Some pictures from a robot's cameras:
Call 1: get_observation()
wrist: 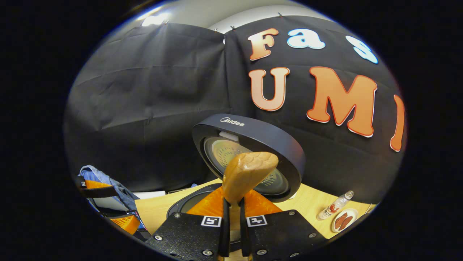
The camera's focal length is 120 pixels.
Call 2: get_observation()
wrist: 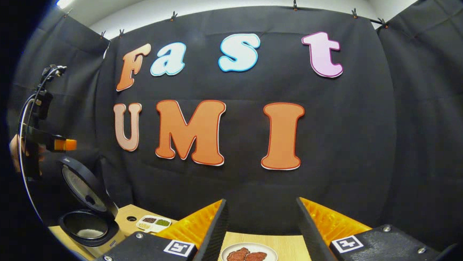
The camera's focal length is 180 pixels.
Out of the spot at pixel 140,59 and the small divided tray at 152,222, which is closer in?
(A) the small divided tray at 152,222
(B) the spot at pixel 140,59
A
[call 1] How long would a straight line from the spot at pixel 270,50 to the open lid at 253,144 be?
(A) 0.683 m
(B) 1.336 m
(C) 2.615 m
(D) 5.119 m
A
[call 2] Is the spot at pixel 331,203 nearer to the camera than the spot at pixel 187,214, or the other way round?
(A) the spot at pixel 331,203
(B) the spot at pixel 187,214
A
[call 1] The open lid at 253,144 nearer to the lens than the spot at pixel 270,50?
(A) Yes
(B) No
A
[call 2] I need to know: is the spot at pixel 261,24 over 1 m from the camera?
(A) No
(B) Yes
A
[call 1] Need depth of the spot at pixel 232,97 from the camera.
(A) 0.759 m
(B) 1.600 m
A
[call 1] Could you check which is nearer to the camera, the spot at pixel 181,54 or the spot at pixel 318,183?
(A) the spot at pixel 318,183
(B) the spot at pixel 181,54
A
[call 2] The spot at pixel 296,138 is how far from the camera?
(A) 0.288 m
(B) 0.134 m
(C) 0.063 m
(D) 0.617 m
D
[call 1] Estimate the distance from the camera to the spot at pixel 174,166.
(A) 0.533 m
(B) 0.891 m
B
